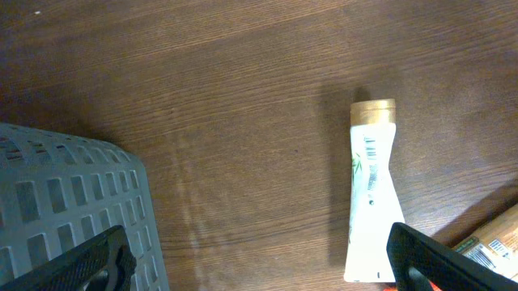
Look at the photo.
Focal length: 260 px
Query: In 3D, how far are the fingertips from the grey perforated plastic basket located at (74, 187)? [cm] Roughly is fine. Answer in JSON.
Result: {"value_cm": 19}
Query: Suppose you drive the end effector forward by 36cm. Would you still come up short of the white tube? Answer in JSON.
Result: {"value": false}
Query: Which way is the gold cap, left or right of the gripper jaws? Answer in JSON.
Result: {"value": "right"}
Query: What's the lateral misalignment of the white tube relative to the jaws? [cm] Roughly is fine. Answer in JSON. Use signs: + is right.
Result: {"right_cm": 13}
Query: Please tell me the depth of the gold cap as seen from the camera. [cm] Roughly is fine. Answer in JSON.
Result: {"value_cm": 29}
